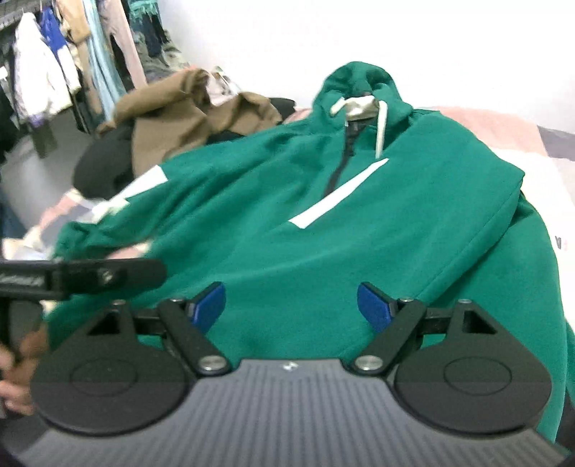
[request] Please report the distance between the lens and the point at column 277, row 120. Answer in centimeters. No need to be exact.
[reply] It's 63 cm away.
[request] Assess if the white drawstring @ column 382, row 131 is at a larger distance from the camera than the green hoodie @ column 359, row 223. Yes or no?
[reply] yes
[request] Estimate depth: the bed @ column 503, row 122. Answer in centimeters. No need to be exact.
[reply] Maybe 39 cm.
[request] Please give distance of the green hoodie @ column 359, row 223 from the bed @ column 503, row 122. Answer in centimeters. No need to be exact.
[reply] That's roughly 42 cm.
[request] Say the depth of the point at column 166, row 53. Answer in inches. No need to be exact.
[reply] Close to 66 in.
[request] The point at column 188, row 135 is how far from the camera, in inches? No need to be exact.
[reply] Approximately 22 in.
